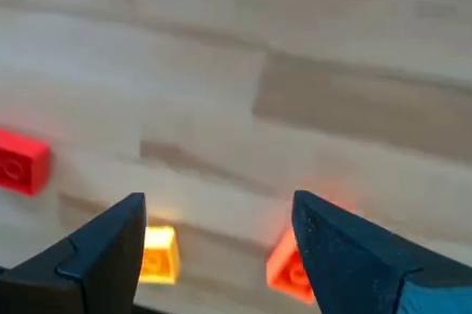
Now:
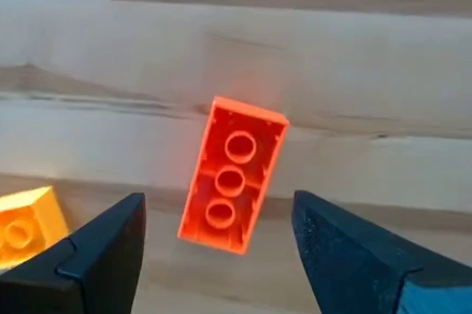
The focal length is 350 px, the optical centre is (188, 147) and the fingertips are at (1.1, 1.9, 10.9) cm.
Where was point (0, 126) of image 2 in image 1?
[142, 182]
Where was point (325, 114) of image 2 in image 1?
[387, 217]
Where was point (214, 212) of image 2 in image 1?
[296, 273]
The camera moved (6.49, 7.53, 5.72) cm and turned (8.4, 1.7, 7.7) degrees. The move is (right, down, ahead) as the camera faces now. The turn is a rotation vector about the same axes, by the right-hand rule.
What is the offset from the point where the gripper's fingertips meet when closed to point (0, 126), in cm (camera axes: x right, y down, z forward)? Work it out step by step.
Match in image 1: (142, 182)
Lens distortion: small
Without the rotation = (142, 182) rotated by (-8.4, -1.7, -7.7) degrees = (139, 242)
Shift in x = 139 − 0 = 139 px
Pixels from centre = 139 − 188 = -49 px
Depth = (focal length × move right − pixels from centre × move ahead) / shift = (350 × 6.49 − (-49) × 5.72) / 139 = (2271.5 − (-280.28)) / 139 = 2551.78 / 139 = 18.4 cm
Right of the camera = (x − centre x) × depth / focal length = (0 − 188) × 18.4 / 350 = -9.9 cm
Down from the camera = (y − centre y) × depth / focal length = (126 − 147) × 18.4 / 350 = -1.1 cm
Offset = (right, down, depth) − fingertips = (-9.9, -1.1, 18.4) − (1.1, 1.9, 10.9) = (-11.0, -3.0, 7.5) cm
Would closing now pinch that exact spot? no
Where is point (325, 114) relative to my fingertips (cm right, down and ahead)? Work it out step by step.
Match in image 1: (387, 217)
Lens distortion: small
Without the rotation = (387, 217) rotated by (-8.4, -1.7, -7.7) degrees = (391, 243)
Shift in y = 243 − 114 = 129 px
Pixels from centre = 243 − 147 = 96 px
Depth = (focal length × move down − pixels from centre × move ahead) / shift = (350 × 7.53 − 96 × 5.72) / 129 = (2635.5 − 549.12) / 129 = 2086.38 / 129 = 16.2 cm
Right of the camera = (x − centre x) × depth / focal length = (325 − 188) × 16.2 / 350 = 6.3 cm
Down from the camera = (y − centre y) × depth / focal length = (114 − 147) × 16.2 / 350 = -1.5 cm
Offset = (right, down, depth) − fingertips = (6.3, -1.5, 16.2) − (1.1, 1.9, 10.9) = (5.2, -3.4, 5.3) cm
Would closing now pinch that exact spot? no
